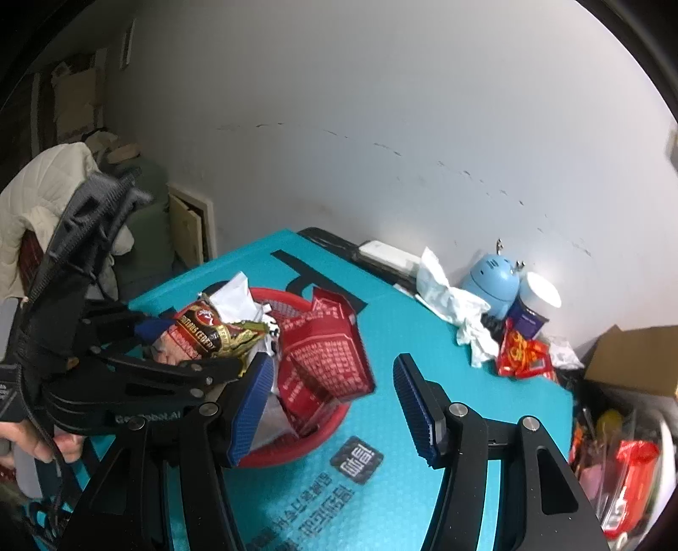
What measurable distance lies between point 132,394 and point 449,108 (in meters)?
0.46

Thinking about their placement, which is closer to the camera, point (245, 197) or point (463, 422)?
point (463, 422)

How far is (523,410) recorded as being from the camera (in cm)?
23.7

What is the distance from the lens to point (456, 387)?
264 millimetres

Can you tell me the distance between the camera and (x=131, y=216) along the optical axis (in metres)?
0.74

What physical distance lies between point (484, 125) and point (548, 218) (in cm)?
16.4

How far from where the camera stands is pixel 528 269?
0.33 meters

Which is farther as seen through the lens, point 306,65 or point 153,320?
point 306,65

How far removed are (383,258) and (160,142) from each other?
1112 mm

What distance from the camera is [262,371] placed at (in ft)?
0.34

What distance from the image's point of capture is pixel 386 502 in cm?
16.5

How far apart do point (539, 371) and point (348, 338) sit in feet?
0.91

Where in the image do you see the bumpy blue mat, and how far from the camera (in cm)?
(466, 382), 27.1 cm

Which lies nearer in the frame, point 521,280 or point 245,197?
point 521,280

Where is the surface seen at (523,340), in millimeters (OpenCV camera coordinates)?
(272, 73, 296)

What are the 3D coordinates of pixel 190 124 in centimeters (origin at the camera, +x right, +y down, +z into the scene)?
(-48.6, -55.8, 65.2)

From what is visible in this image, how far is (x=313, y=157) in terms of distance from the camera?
47.1 cm

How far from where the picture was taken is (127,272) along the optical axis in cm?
76.3
